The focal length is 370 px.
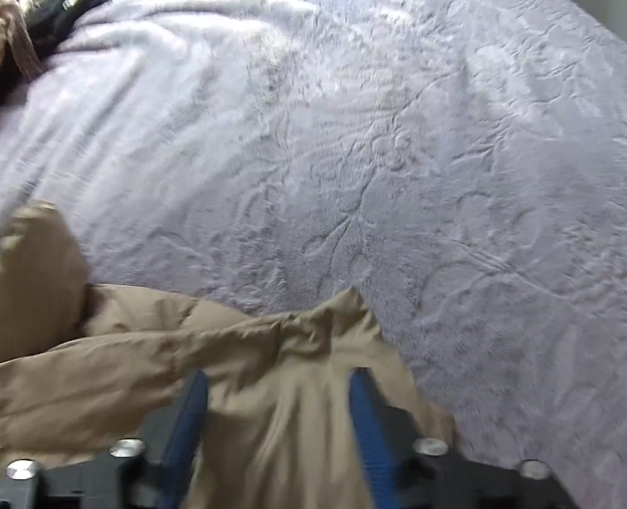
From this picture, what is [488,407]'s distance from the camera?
0.142 m

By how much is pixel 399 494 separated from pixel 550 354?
12.5 cm

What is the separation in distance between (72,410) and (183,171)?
0.169m

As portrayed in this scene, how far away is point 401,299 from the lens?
0.564 feet

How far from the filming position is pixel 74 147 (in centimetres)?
29.1

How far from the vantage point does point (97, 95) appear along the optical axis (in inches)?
13.00

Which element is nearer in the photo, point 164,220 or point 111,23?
point 164,220

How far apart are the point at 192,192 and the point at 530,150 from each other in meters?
0.219

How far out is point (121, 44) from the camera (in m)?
0.386

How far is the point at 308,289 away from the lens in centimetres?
18.1

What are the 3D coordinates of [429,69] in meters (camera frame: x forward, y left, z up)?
(0.252, -0.093, 0.145)

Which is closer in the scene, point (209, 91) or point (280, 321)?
point (280, 321)

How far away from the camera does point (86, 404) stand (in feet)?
0.391

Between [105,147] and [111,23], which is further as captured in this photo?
[111,23]

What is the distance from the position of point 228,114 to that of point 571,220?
0.242 m

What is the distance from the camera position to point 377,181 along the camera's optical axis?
207 millimetres

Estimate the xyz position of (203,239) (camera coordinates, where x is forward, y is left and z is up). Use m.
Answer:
(0.204, 0.062, 0.009)
